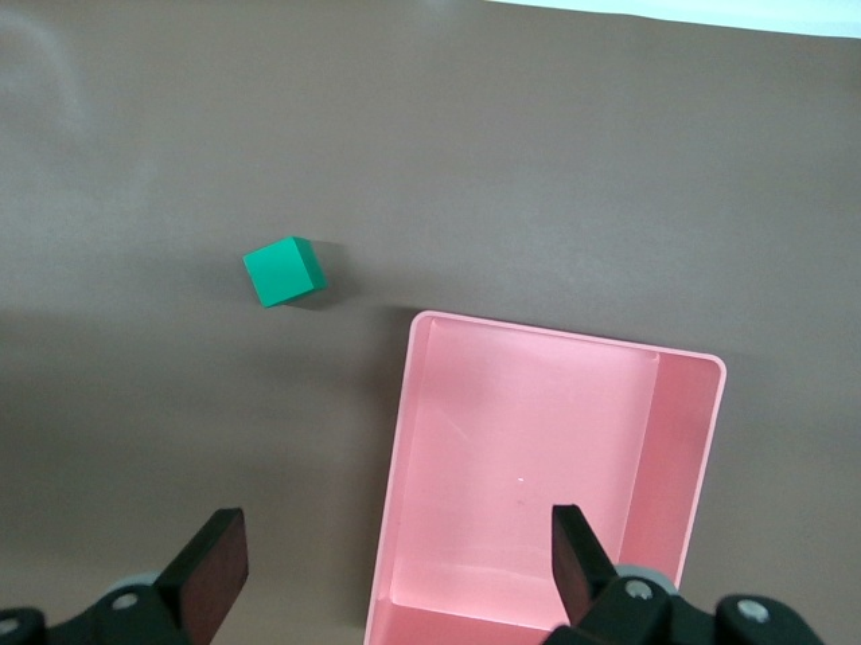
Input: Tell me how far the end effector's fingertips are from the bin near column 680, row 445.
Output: 0.351 m
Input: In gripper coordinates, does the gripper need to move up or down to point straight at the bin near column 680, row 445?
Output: down
